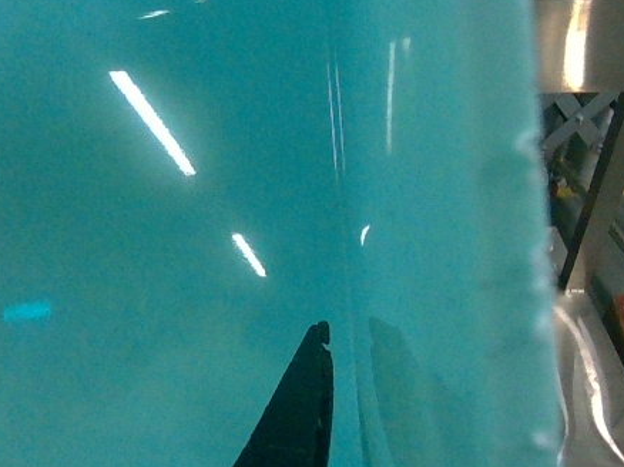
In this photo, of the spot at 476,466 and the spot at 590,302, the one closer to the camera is the spot at 476,466.
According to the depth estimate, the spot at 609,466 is 85.6 cm from the camera.
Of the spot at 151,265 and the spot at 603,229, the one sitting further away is the spot at 603,229.
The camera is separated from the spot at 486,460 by 7.0 cm.
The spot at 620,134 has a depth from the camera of 88.2 cm.
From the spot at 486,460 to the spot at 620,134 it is 94.6 cm.
